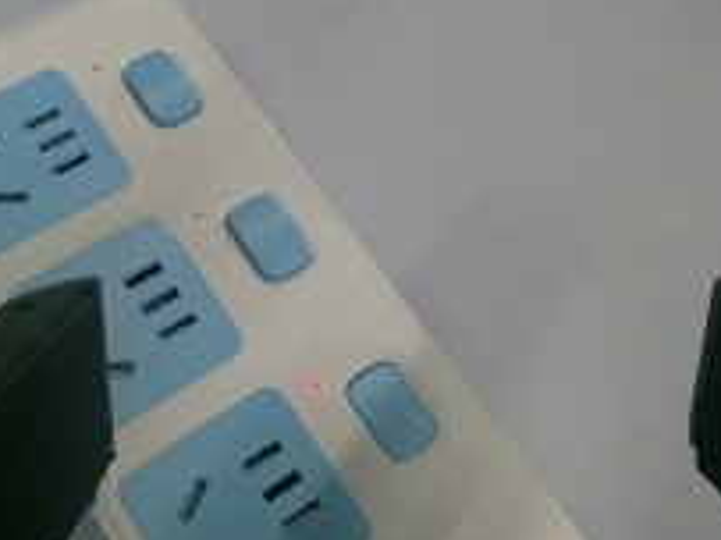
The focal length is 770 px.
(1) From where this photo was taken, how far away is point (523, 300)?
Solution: That's 19.2cm.
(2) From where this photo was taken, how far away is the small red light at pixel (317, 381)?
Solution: That's 14.8cm.
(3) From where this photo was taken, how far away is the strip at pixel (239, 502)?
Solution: That's 13.7cm.
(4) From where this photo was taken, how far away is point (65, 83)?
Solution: That's 16.4cm.
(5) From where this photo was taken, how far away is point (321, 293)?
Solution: That's 15.5cm.
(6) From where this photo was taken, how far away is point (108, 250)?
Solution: That's 15.1cm.
